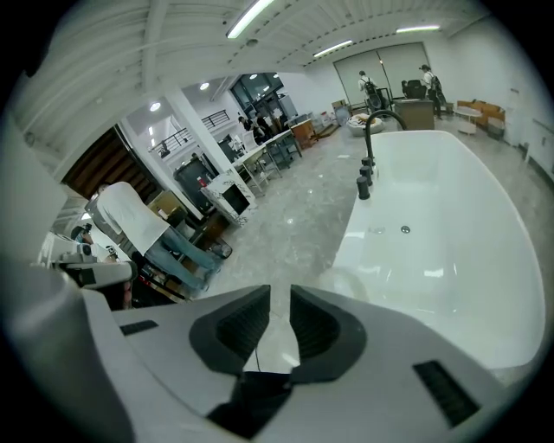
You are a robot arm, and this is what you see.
Question: distance camera the spot at pixel (x=338, y=208)
Tell me briefly.
Answer: Depth: 1.30 m.

Question: What's the depth to the spot at pixel (x=286, y=221)? Tell me briefly.
Answer: 1.57 m, roughly.

Question: Tell me how far into the scene the spot at pixel (x=295, y=173) sits, measured from the camera. Tell me briefly.
Answer: Its depth is about 2.53 m.

Question: Distance of the spot at pixel (x=196, y=221) from the lens? Tell me briefly.
Answer: Depth: 2.13 m.

Question: depth from camera for the spot at pixel (x=185, y=153)
Tell me briefly.
Answer: Roughly 5.87 m.

Question: What is the depth value of the spot at pixel (x=215, y=173)? Tell me briefly.
Answer: The camera is 2.43 m from the spot at pixel (x=215, y=173).

